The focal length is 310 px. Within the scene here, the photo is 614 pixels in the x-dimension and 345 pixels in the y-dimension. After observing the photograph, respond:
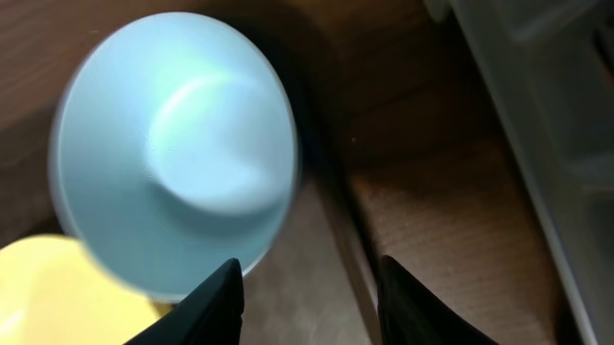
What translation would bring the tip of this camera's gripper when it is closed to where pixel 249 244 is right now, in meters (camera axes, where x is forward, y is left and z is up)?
(0.065, 0.028, -0.003)

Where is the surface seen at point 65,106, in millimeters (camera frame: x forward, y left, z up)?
(149, 115, 31)

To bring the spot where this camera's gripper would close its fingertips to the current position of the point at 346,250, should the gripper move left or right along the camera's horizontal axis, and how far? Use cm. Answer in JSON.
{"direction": "right", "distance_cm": 2.2}

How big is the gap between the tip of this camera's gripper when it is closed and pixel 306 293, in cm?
7.3

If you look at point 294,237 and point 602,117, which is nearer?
point 602,117

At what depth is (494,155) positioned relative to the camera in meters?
0.141

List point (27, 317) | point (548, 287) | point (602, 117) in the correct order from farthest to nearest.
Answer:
point (27, 317) > point (548, 287) > point (602, 117)

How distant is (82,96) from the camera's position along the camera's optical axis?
0.499 feet

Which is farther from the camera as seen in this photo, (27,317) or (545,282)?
(27,317)

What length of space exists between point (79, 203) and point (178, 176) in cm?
4.9

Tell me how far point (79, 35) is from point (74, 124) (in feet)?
0.308

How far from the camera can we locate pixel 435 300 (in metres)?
0.067

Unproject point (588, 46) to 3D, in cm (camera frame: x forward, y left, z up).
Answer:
(7.4, -6.8, 3.0)

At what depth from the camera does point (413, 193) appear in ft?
0.493

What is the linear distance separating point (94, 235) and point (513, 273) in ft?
0.643

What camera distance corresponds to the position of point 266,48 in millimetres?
171

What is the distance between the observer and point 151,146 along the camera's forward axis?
0.593 feet

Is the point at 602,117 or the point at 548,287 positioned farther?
the point at 548,287

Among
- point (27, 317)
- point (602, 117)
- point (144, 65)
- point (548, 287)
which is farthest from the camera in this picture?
point (27, 317)

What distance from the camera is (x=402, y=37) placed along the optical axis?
151mm

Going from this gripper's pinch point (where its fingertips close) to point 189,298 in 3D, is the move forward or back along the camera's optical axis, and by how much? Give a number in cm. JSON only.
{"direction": "back", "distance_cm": 2.6}

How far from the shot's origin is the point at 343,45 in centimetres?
15.9

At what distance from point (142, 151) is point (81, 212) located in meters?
0.045

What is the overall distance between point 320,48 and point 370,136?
5.3 centimetres

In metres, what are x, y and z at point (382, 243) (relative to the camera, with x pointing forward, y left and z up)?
(0.154, -0.039, -0.036)

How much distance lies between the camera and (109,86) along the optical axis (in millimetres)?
158

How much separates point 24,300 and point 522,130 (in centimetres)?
30.3
